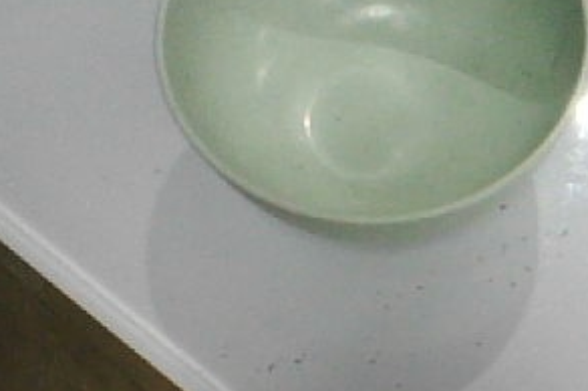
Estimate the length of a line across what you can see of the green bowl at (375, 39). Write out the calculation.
True size: about 12.7 cm
Edge pixels: (160, 51), (584, 51)
Size in the image = 584 - 160 = 424 px
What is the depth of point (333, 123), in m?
0.356
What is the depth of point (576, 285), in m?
0.342
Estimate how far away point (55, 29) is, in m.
0.374
